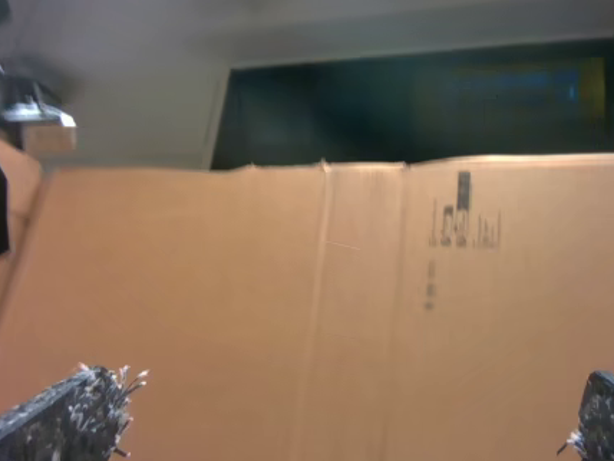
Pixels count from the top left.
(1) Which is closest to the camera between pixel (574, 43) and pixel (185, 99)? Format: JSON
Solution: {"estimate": "pixel (574, 43)"}
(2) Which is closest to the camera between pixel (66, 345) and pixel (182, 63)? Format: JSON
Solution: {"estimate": "pixel (66, 345)"}
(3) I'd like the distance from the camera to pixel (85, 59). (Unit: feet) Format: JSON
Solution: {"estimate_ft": 11.6}
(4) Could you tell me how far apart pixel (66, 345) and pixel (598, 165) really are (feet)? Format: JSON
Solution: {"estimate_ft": 3.3}
